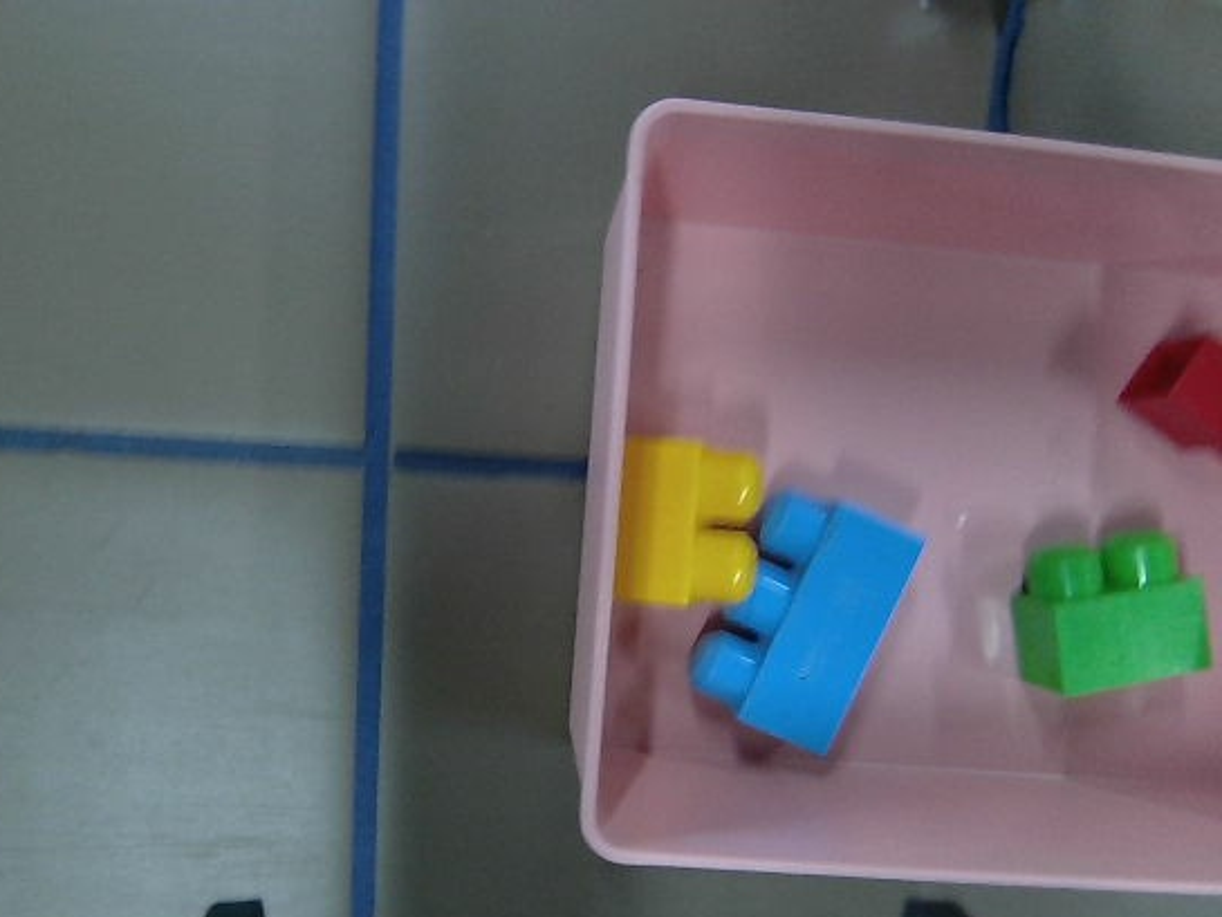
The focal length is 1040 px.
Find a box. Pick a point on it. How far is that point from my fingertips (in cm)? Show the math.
Where the fingertips would meet: pixel (591, 915), depth ≈ 16.0 cm
Box: pixel (909, 841), depth ≈ 35.6 cm
Ahead = object depth - fingertip depth = 35.6 - 16.0 = 19.6 cm
Right of the fingertips ≈ 12.4 cm
Down from the fingertips ≈ 4.5 cm
Distance = sqrt(ahead^2 + right^2 + down^2) = sqrt(19.6^2 + 12.4^2 + 4.5^2) = 23.6 cm
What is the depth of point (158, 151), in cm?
41.3
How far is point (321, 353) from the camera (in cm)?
42.1
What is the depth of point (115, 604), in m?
0.422
